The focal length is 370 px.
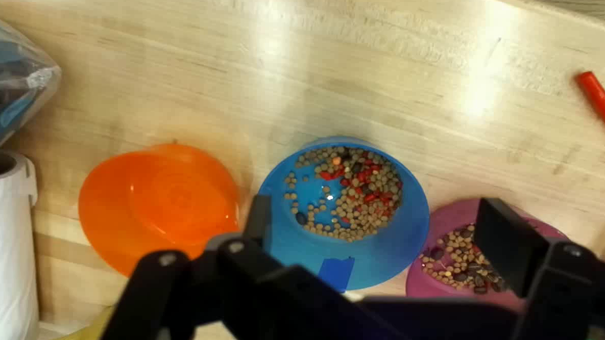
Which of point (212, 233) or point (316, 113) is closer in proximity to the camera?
point (316, 113)

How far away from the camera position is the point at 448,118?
26.7 cm

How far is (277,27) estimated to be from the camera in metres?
0.253

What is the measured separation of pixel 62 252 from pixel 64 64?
0.611 feet

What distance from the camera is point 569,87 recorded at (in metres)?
0.250

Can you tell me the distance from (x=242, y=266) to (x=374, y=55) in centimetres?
19.5

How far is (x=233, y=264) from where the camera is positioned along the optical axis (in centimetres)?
10.6

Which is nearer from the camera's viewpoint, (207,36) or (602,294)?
(602,294)

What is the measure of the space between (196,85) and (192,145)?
48 mm

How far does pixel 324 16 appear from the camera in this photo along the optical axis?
0.811ft

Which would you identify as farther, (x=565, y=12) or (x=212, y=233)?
(x=212, y=233)

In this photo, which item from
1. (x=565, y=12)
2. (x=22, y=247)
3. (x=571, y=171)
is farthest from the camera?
(x=22, y=247)

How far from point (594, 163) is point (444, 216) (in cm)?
11.4

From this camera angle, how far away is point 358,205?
29.7 cm

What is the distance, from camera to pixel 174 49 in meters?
0.266

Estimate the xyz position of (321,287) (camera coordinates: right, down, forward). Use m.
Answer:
(0.005, 0.028, 0.089)

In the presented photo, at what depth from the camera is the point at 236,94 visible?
0.905 feet

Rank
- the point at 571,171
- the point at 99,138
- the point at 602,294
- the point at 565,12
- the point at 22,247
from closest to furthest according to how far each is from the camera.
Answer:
the point at 602,294
the point at 565,12
the point at 571,171
the point at 99,138
the point at 22,247

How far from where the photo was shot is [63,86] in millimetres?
287

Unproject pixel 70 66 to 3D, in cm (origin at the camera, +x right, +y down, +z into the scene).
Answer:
(-17.2, -7.7, 27.9)

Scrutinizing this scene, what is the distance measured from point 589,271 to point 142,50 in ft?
0.917

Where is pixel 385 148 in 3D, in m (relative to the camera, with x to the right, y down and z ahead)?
(0.063, -0.016, 0.282)

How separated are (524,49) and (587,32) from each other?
37 millimetres
